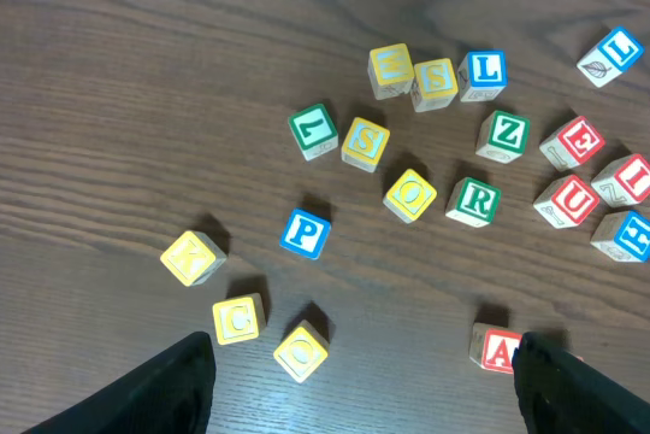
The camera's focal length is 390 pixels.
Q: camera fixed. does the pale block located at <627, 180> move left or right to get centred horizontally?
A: left
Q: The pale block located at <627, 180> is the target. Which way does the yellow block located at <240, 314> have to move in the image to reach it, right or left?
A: right
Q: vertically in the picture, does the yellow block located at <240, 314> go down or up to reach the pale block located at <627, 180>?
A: up
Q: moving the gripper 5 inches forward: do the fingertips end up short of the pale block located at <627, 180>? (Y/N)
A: Y
